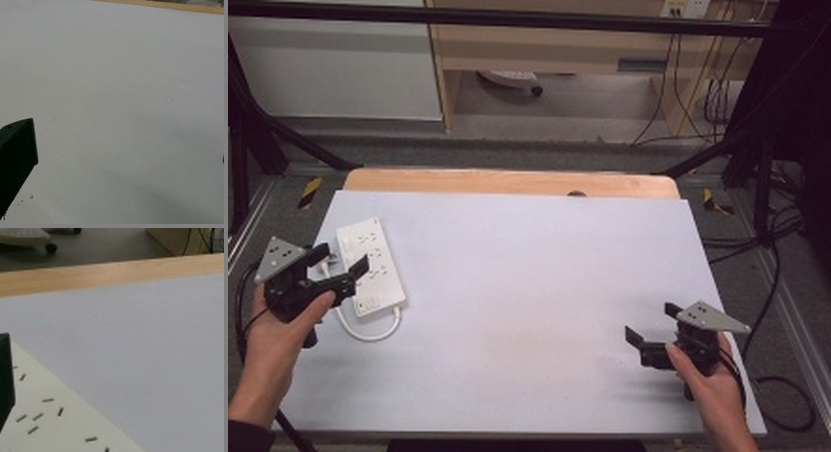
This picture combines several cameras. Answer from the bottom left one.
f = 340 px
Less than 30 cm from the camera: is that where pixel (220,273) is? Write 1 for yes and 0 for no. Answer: 0
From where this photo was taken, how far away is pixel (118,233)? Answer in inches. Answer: Approximately 86.8 in.
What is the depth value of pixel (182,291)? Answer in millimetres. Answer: It's about 436 mm away.
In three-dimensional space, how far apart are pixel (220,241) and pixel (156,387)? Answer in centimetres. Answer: Close to 183.4 cm.
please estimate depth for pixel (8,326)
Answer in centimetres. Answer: Approximately 34.0 cm.
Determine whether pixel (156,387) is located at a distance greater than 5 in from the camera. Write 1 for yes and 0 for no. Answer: 1
